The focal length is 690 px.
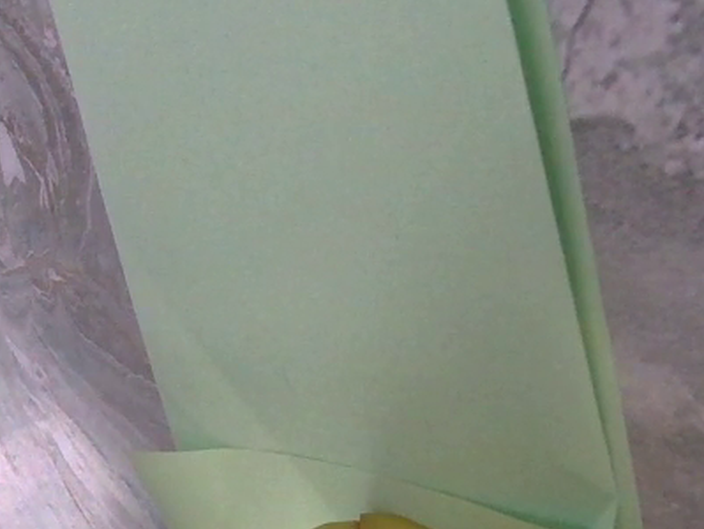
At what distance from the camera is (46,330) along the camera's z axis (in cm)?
20.3

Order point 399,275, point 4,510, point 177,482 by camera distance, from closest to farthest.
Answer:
point 399,275
point 177,482
point 4,510

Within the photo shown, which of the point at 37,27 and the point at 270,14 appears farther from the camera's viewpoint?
the point at 37,27

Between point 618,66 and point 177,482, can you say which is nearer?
point 618,66

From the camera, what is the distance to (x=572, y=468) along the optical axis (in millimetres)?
65

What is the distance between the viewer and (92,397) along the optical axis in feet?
0.60

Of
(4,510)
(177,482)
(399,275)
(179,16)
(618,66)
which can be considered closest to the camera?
(618,66)

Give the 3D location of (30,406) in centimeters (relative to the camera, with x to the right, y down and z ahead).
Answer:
(-11.4, 5.1, 24.3)

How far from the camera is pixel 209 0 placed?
94 millimetres

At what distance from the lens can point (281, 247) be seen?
0.307 feet

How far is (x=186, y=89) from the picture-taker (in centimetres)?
10.3

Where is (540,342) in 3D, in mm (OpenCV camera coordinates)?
(18, 7, 64)

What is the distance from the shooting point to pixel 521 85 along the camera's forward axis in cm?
6.1

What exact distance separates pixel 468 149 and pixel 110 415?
140 mm

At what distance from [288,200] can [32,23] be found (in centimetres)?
10.0

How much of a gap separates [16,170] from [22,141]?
12 mm

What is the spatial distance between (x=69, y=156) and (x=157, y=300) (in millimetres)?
48

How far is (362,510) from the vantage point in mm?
93

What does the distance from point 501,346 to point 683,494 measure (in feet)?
0.07

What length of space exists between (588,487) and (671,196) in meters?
0.03

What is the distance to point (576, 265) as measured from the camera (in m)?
0.06

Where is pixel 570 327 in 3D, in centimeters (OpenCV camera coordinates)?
(2.0, 0.6, 6.2)

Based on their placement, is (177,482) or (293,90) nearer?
(293,90)
